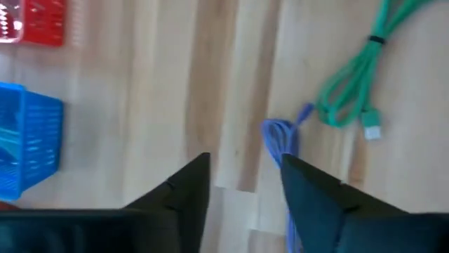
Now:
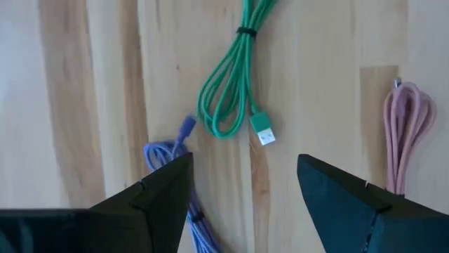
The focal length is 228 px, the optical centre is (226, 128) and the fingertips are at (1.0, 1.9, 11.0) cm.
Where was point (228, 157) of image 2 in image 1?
[332, 145]
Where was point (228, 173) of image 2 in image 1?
[329, 160]
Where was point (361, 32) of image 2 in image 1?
out of view
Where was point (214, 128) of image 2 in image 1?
[331, 117]
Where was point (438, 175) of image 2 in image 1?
out of view
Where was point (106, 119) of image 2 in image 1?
[234, 93]
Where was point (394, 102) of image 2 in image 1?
out of view
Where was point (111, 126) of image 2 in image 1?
[237, 98]
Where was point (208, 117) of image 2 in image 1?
[326, 107]
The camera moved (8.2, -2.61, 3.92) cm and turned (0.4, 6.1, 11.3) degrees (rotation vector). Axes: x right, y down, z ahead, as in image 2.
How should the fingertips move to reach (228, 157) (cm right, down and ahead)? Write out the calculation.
Match in image 1: (332, 145)
Lens distortion: small
Without the rotation = (332, 145) rotated by (-0.4, -6.1, -11.3) degrees = (305, 128)
Parallax in x = 305 − 228 = 77 px
Pixels from centre = 305 − 226 = 79 px
Depth = (focal length × move right − pixels from centre × move ahead) ÷ parallax = (228 × 8.2 − 79 × 3.92) ÷ 77 = (1869.6 − 309.68) ÷ 77 = 1559.92 ÷ 77 = 20.3 cm
Right of the camera = (x − centre x) × depth ÷ focal length = (228 − 226) × 20.3 ÷ 228 = 0.2 cm
Down from the camera = (y − centre y) × depth ÷ focal length = (157 − 128) × 20.3 ÷ 228 = 2.6 cm
Offset = (right, down, depth) − fingertips = (0.2, 2.6, 20.3) − (1.0, 1.9, 11.0) = (-0.8, 0.7, 9.3) cm
Between the fingers? no
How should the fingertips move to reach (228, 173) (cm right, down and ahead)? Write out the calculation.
Match in image 1: (329, 160)
Lens distortion: small
Without the rotation = (329, 160) rotated by (-0.4, -6.1, -11.3) degrees = (305, 143)
Parallax in x = 305 − 228 = 77 px
Pixels from centre = 305 − 226 = 79 px
Depth = (focal length × move right − pixels from centre × move ahead) ÷ parallax = (228 × 8.2 − 79 × 3.92) ÷ 77 = (1869.6 − 309.68) ÷ 77 = 1559.92 ÷ 77 = 20.3 cm
Right of the camera = (x − centre x) × depth ÷ focal length = (228 − 226) × 20.3 ÷ 228 = 0.2 cm
Down from the camera = (y − centre y) × depth ÷ focal length = (173 − 128) × 20.3 ÷ 228 = 4.0 cm
Offset = (right, down, depth) − fingertips = (0.2, 4.0, 20.3) − (1.0, 1.9, 11.0) = (-0.8, 2.1, 9.3) cm
Between the fingers? no
